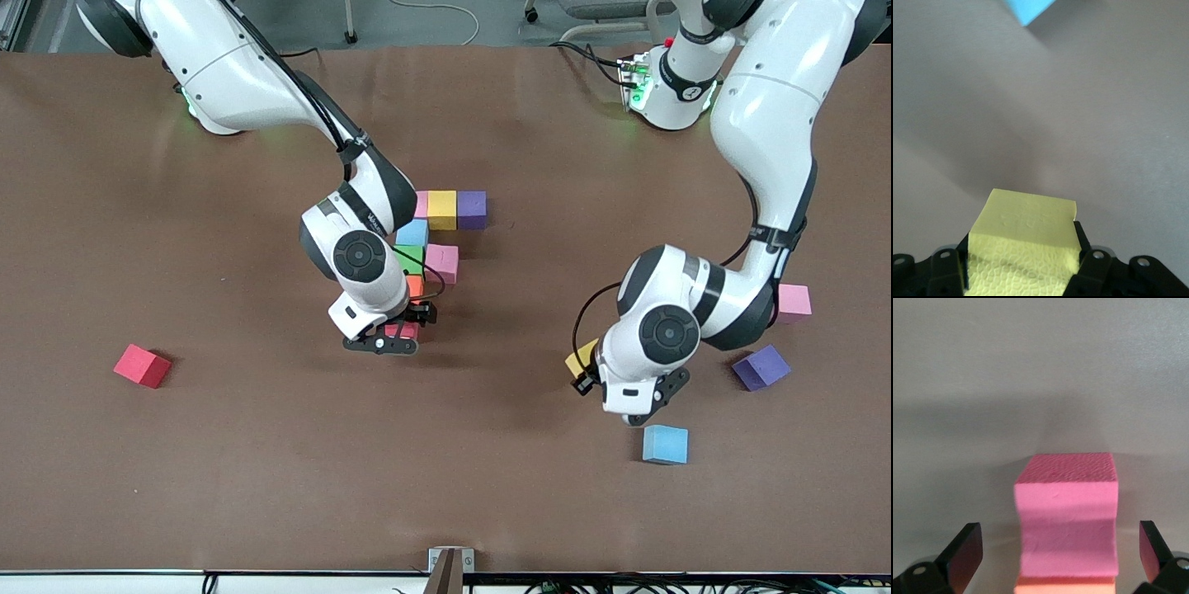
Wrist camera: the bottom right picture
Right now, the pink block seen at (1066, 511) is 2.0 centimeters from the gripper tips.
